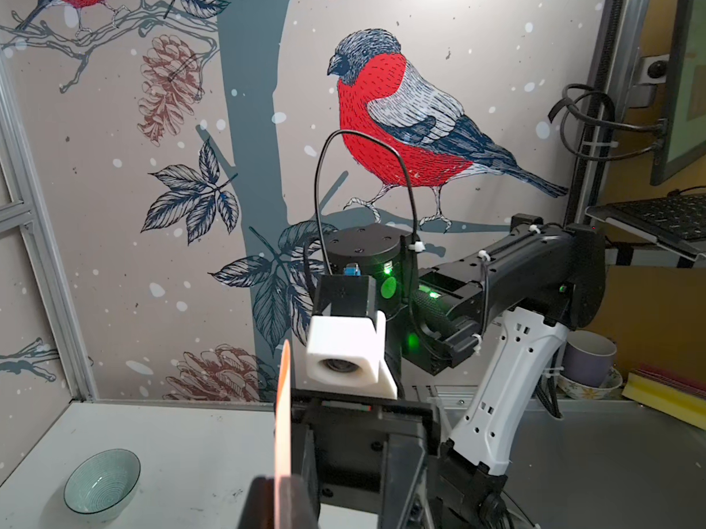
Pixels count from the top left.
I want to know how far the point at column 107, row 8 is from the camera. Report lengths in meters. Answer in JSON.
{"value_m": 0.584}
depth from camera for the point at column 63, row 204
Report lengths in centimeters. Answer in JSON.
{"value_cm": 68.5}
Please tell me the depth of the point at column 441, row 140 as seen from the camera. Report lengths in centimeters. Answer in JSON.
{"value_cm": 71.3}
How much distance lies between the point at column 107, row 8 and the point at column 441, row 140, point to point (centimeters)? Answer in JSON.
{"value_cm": 59.7}
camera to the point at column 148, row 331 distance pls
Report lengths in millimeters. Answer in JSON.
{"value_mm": 797}
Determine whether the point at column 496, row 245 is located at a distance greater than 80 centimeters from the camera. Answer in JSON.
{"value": false}
